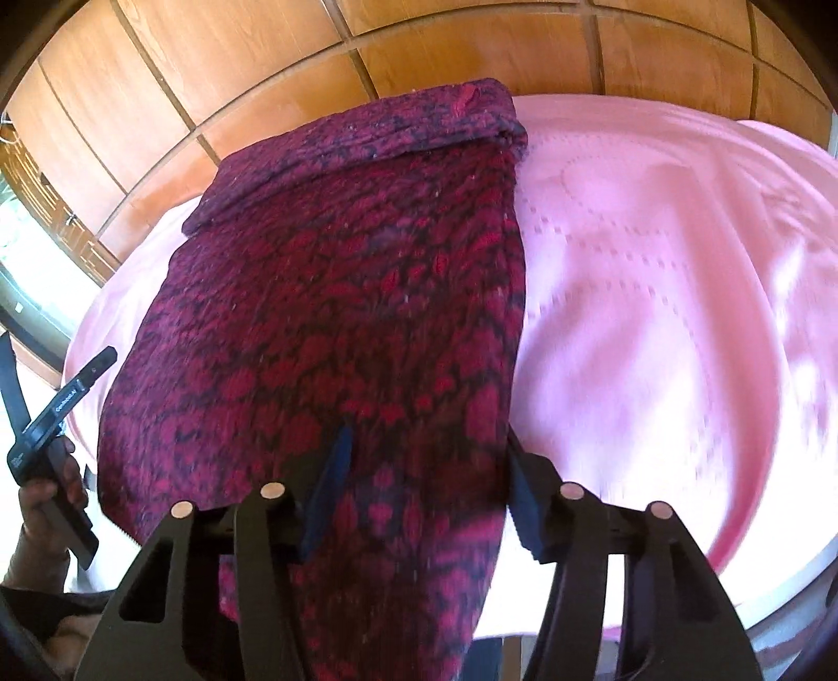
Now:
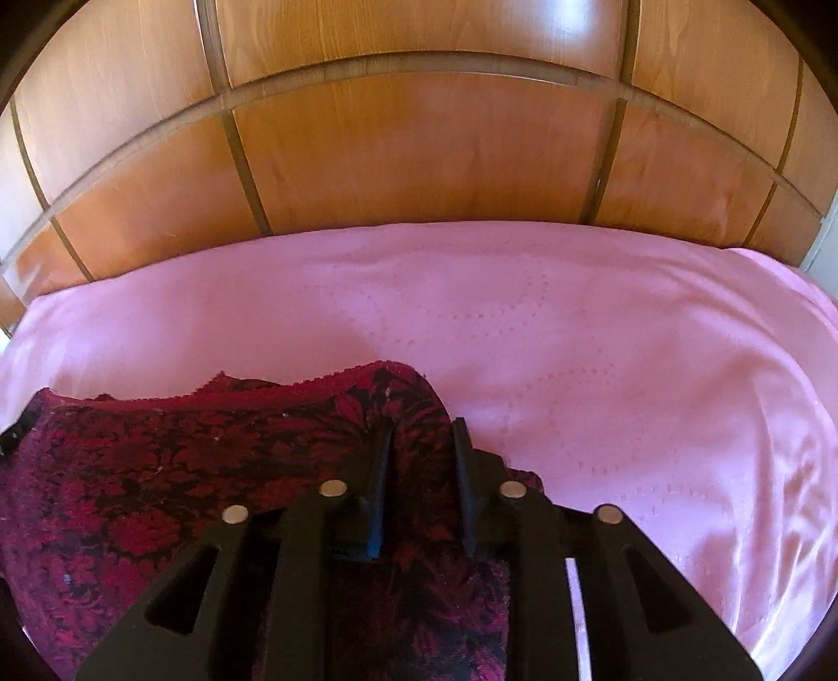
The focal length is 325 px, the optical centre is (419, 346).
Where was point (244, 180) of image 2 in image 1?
[369, 89]
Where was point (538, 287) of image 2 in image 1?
[555, 112]
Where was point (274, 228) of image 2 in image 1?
hidden
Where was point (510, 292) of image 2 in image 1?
[538, 115]
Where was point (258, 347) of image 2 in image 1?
hidden
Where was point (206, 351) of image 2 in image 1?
hidden
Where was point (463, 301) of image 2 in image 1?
hidden
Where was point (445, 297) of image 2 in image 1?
hidden
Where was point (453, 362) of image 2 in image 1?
hidden
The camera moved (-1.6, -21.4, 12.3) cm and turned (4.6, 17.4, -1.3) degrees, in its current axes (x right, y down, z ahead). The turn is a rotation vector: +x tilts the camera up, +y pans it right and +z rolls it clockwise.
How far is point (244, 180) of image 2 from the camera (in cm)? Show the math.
Same point in image 1: (369, 89)
Lens distortion: too large to triangulate
Depth by eye ≈ 25.2 cm
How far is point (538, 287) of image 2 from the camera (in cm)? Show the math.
Same point in image 1: (555, 112)
Lens distortion: too large to triangulate
Depth by eye ≈ 23.2 cm
